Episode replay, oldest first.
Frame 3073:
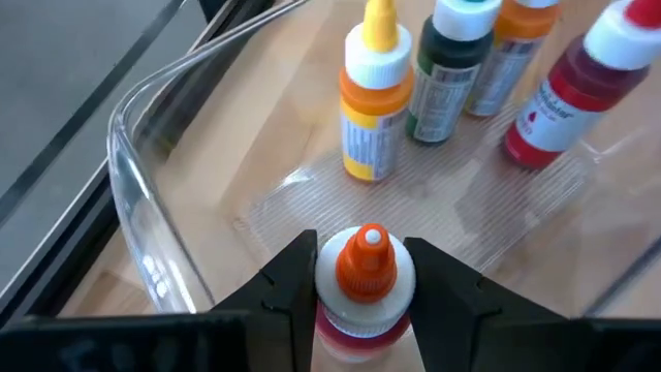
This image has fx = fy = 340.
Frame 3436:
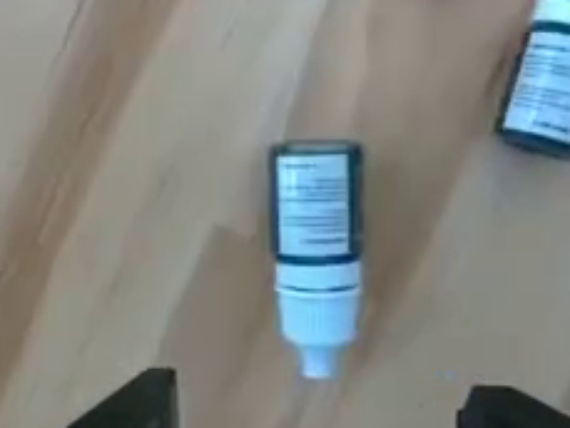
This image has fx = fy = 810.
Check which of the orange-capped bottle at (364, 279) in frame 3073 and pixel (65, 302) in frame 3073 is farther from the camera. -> pixel (65, 302) in frame 3073
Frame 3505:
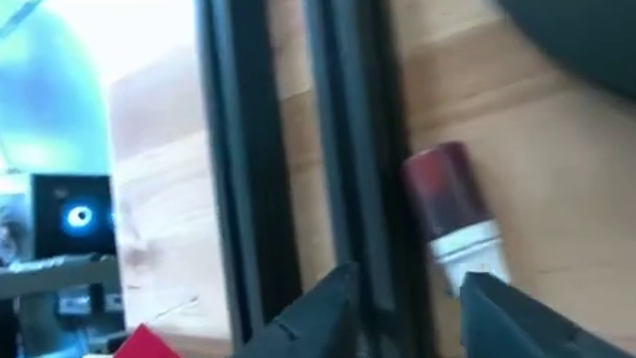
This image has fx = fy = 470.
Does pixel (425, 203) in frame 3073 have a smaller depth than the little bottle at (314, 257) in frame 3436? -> no
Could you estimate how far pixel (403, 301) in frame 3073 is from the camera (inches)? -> about 3.4 inches
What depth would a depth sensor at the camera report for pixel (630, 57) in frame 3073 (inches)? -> about 5.5 inches
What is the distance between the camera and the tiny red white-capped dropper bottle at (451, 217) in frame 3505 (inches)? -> about 5.1 inches
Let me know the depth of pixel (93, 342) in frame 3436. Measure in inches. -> about 7.0 inches
